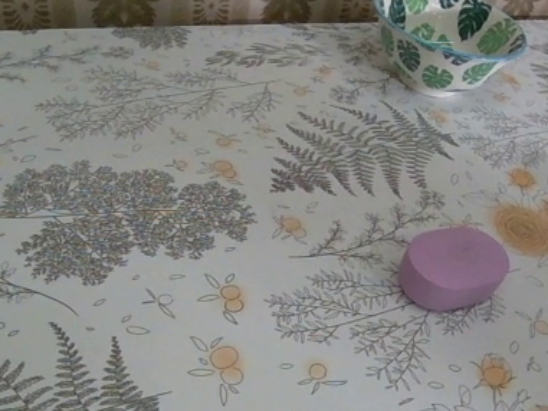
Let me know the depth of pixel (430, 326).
around 28.2 centimetres
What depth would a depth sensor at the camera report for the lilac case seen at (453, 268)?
around 28.0 centimetres
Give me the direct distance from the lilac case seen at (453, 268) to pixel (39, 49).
around 31.9 centimetres
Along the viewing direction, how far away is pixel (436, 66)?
around 40.8 centimetres
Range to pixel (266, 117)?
around 39.4 centimetres
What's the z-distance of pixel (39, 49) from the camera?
around 40.9 centimetres
